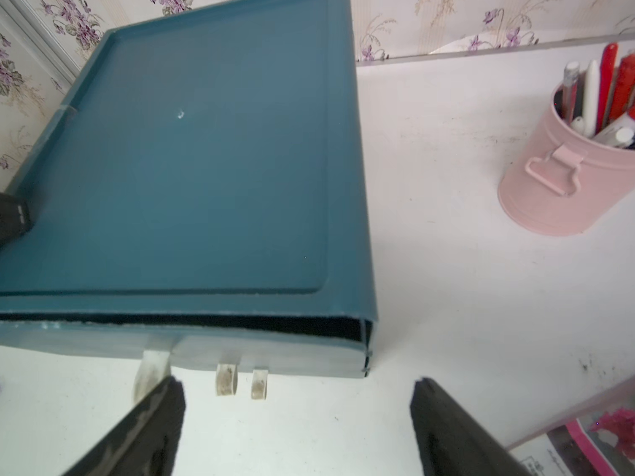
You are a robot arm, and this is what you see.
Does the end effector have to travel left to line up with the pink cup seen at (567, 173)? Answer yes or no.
No.
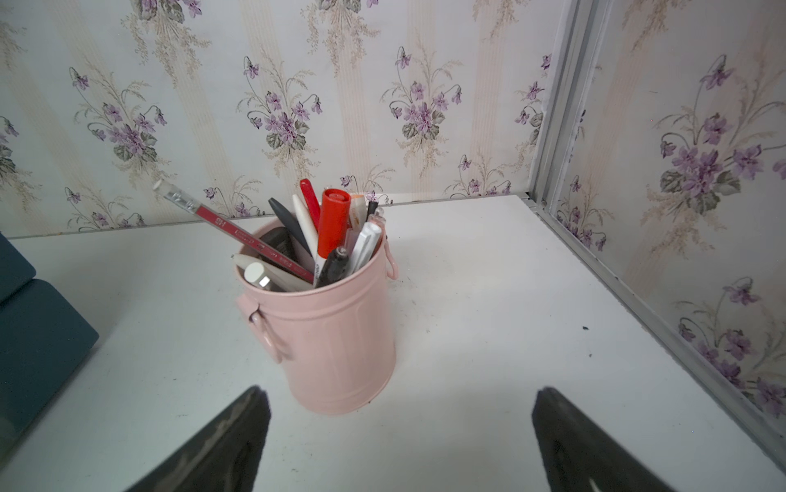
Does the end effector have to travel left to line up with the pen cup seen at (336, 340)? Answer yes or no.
Yes.
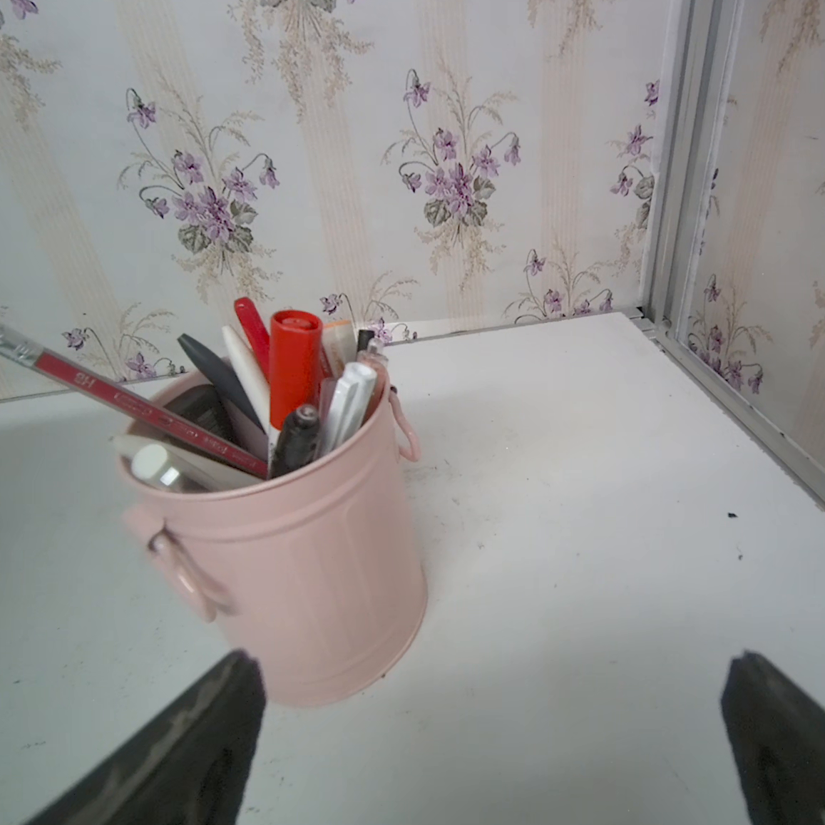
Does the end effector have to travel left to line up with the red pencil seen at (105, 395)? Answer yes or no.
Yes.
